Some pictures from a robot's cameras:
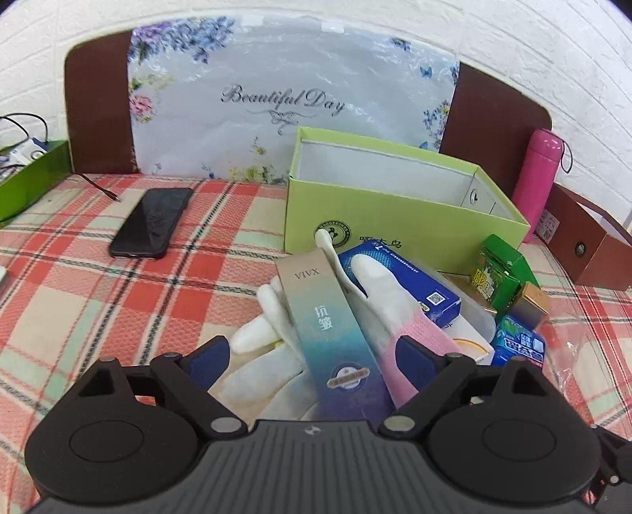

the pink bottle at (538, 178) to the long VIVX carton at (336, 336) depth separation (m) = 0.176
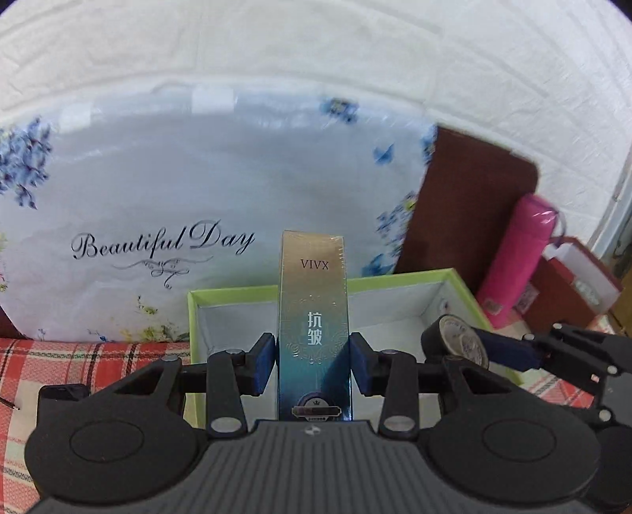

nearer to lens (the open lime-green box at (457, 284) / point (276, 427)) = point (276, 427)
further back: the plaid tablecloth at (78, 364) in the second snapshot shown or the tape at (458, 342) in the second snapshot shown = plaid tablecloth
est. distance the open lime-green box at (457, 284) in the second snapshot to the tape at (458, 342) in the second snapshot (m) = 0.169
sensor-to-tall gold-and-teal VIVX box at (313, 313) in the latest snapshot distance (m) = 0.144
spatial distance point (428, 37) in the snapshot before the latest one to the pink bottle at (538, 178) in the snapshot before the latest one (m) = 0.273
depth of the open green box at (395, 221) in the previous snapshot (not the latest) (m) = 0.270
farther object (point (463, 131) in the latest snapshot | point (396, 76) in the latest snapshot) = point (463, 131) in the latest snapshot
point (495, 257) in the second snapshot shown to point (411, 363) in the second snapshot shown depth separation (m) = 0.249
